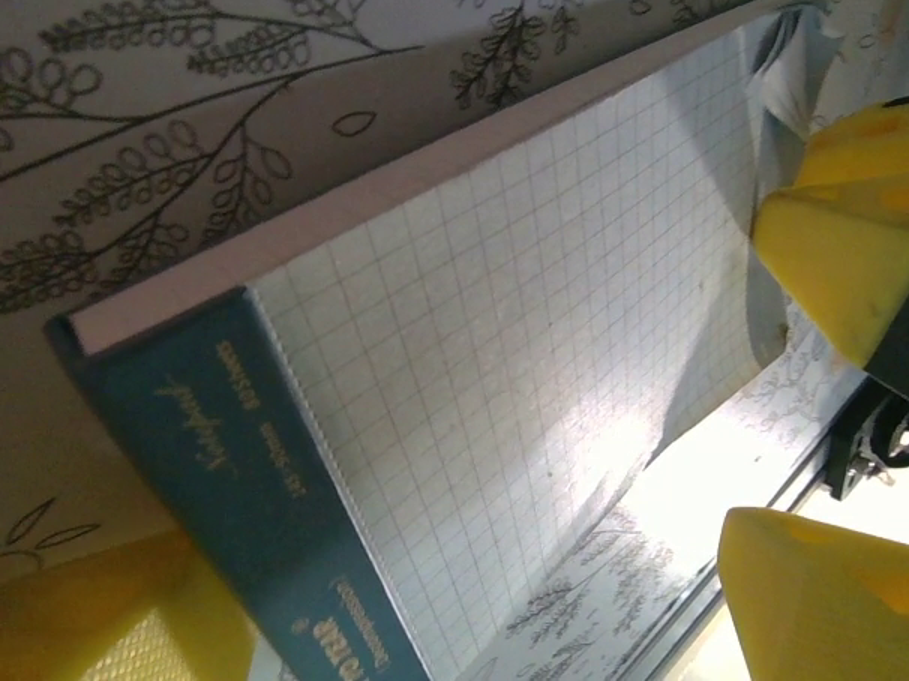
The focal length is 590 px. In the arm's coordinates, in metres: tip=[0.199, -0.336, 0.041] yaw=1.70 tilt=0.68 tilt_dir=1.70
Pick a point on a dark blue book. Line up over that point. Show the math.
Dark blue book: at (191, 395)
Going straight down, the gripper lands at: (462, 505)
Error right in the image ≈ -0.035 m
Error up in the image ≈ 0.038 m
Image right, in the arm's axes = (cos(yaw), sin(yaw)) = (cos(1.70), sin(1.70)) = (-0.129, 0.992)
Image up, in the arm's axes = (-sin(yaw), cos(yaw)) = (-0.992, -0.129)
Move = error right · image right + error up · image up = -0.035 · (-0.129, 0.992) + 0.038 · (-0.992, -0.129) = (-0.033, -0.040) m
New position = tip + move = (0.199, -0.336) + (-0.033, -0.040) = (0.166, -0.376) m
Distance to move = √((-0.033)² + (-0.040)²) = 0.052 m
Lined up to begin with (within 0.02 m)? 0.052 ≥ 0.02, so no
